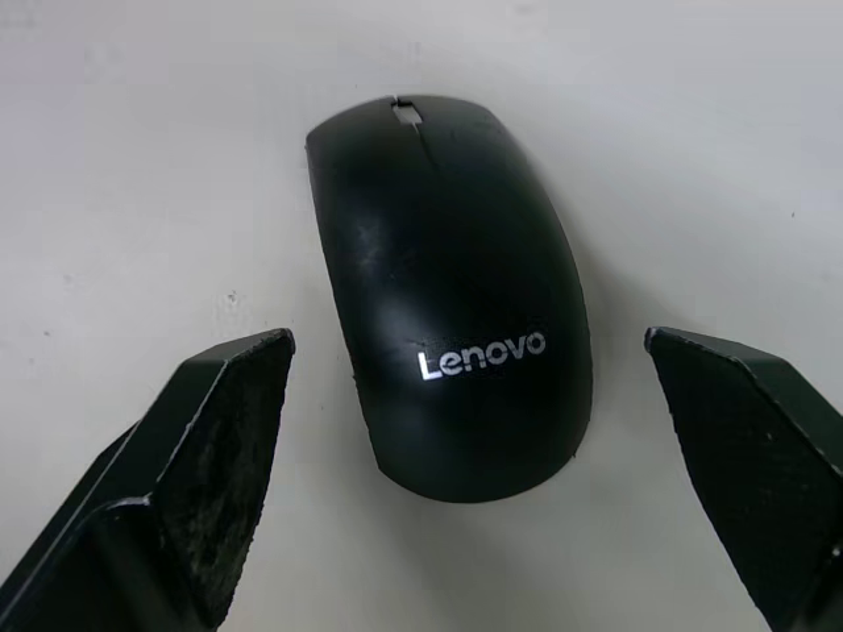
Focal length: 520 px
3 cm wide hole, the glossy mouse cover pass or not Answer: No.
Tell me the distance from the viewpoint to the glossy mouse cover. Tell me briefly. Answer: Around 10.8 cm.
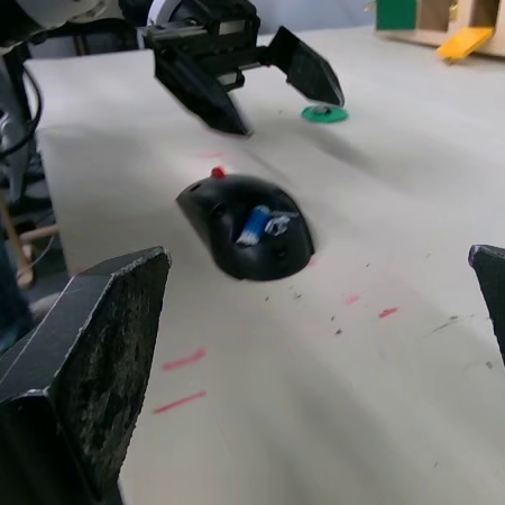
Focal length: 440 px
11 cm wide hole, the mouse pass or not Answer: Yes.
Tell me the distance from the viewpoint to the mouse. Tell me briefly. Answer: Around 26.6 cm.
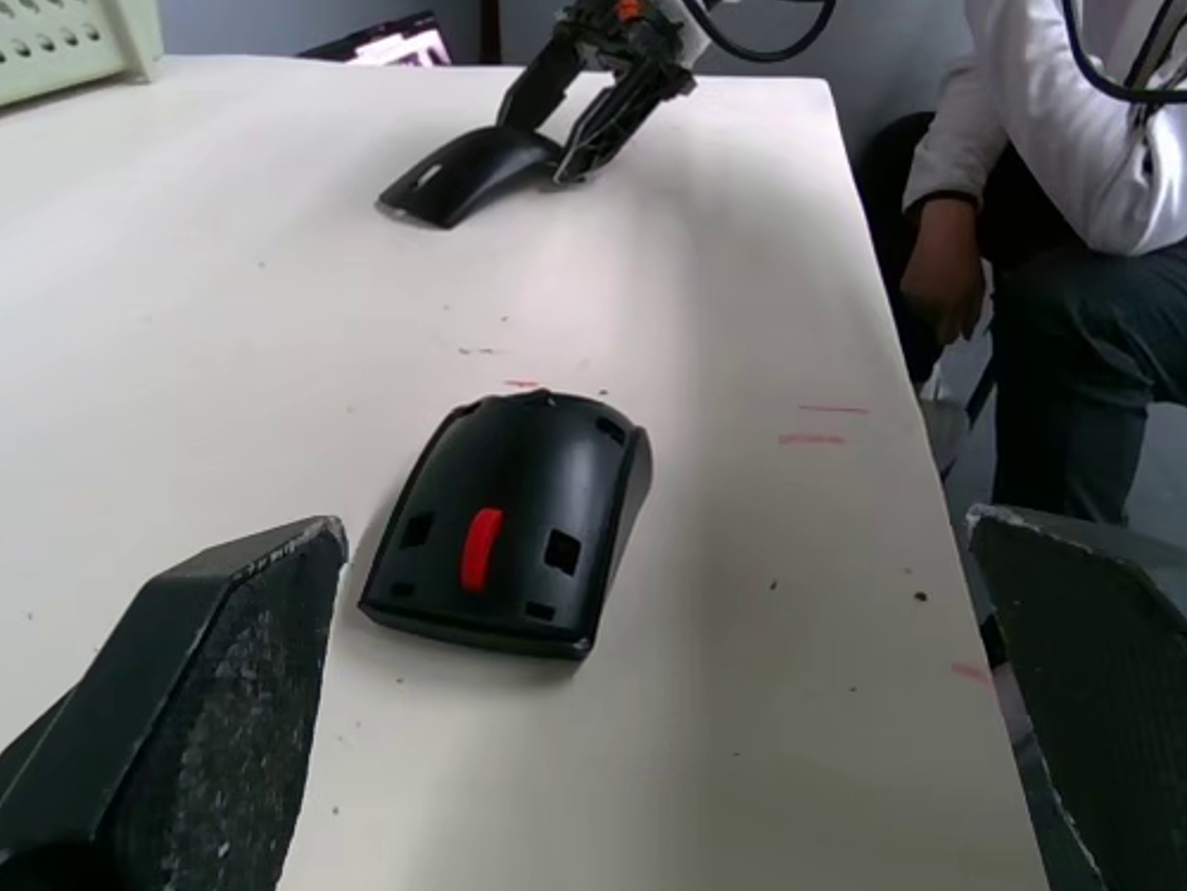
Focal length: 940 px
Tell me the distance from the viewpoint to the white jacket. Tell me briefly. Answer: Around 81.2 cm.
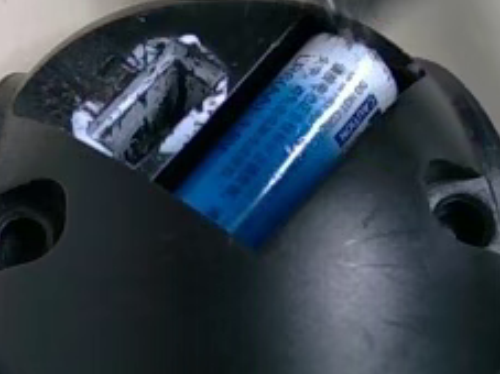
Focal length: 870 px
Tell me the distance from the viewpoint to the blue battery. Tell me briefly. Answer: Around 8.7 cm.
